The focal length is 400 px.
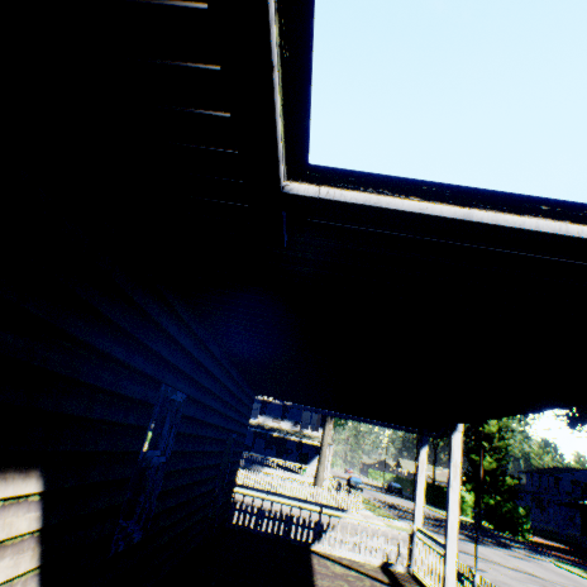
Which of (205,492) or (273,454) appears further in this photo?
(273,454)

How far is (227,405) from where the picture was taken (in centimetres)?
804

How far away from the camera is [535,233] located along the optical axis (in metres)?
1.94

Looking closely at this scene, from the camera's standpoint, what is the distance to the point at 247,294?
12.9 ft

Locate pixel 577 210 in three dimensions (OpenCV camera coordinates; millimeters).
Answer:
(1286, -380, 1877)

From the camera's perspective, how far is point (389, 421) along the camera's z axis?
11.7 meters

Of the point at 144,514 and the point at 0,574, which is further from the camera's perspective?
the point at 144,514

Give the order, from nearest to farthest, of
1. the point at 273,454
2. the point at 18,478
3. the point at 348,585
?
the point at 18,478 < the point at 348,585 < the point at 273,454

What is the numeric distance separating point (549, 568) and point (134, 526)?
2901 centimetres

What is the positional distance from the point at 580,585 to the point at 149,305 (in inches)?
1085

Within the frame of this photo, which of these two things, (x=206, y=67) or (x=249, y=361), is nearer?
(x=206, y=67)

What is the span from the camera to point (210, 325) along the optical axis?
541 centimetres

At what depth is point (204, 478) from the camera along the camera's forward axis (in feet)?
23.6

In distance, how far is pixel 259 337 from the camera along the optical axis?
545 cm

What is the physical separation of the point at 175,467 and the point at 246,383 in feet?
15.2

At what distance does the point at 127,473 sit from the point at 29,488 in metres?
1.49

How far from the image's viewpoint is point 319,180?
1992mm

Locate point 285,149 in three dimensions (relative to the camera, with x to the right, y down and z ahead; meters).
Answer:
(-0.04, -0.65, 1.81)

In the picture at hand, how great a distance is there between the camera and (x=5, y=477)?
2185 mm

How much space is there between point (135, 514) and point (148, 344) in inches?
92.5

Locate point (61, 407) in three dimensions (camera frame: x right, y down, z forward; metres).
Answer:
(-1.50, 0.73, 2.57)

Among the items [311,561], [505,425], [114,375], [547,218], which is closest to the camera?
[547,218]

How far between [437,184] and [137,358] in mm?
2855
